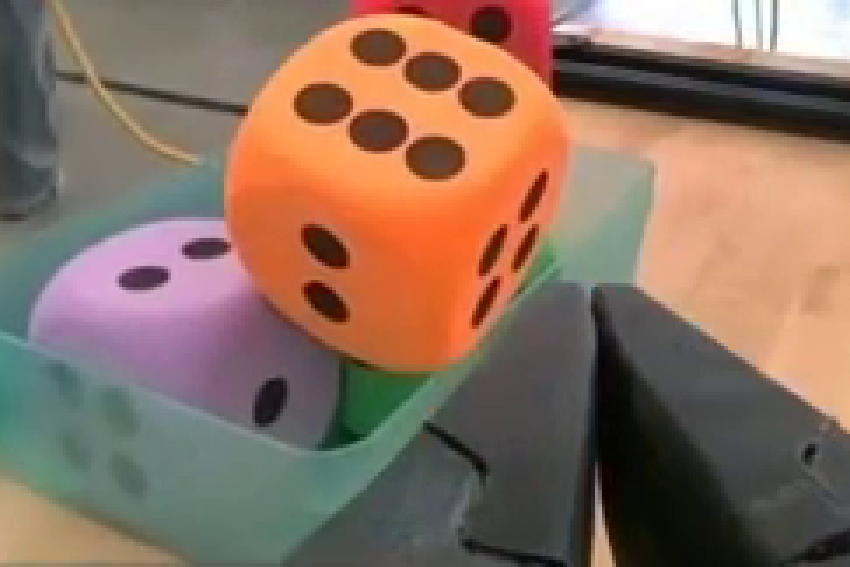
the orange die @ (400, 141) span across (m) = 0.092
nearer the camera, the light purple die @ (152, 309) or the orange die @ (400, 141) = orange die
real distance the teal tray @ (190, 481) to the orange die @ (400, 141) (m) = 0.126
